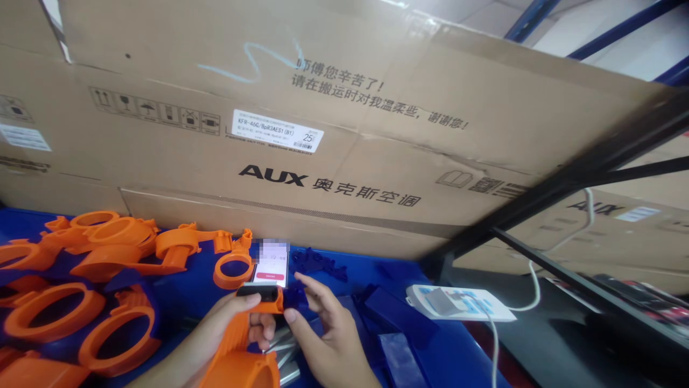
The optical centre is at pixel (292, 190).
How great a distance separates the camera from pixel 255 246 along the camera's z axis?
1.427ft

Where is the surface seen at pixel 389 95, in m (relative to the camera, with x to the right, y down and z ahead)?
(0.146, -0.189, 0.259)

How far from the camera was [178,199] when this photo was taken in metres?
0.381

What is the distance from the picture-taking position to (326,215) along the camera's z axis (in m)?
0.406

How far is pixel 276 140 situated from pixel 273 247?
35.4 cm

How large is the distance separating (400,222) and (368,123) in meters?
0.319

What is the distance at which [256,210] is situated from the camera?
1.310ft

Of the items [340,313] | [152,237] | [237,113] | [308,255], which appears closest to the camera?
[340,313]

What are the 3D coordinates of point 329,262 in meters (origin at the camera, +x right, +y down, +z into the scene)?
(0.096, 0.244, 0.441)

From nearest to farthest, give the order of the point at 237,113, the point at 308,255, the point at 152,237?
the point at 237,113, the point at 152,237, the point at 308,255

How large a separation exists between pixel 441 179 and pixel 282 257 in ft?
1.360

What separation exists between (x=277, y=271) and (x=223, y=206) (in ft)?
0.762

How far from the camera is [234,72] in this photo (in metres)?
0.234

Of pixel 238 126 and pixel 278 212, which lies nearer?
pixel 238 126

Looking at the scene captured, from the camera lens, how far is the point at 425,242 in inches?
18.20

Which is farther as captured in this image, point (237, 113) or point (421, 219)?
point (421, 219)

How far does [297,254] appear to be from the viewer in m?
0.451

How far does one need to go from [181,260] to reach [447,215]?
606mm

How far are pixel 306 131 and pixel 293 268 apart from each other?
39.6 cm

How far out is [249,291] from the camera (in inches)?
8.80

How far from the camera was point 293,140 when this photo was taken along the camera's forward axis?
0.290 metres

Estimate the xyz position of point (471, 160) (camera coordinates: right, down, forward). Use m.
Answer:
(0.325, -0.071, 0.312)

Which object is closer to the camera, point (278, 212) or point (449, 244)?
point (278, 212)
